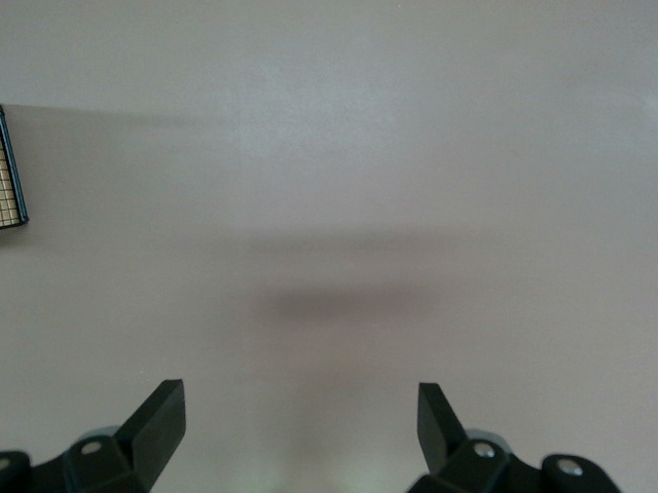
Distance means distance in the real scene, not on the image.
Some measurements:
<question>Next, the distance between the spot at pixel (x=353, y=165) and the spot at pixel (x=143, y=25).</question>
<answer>32.1 centimeters.</answer>
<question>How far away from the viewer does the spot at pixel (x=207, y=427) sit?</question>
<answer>60.9 centimeters.</answer>
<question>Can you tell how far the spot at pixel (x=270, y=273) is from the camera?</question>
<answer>56.6 centimeters.</answer>
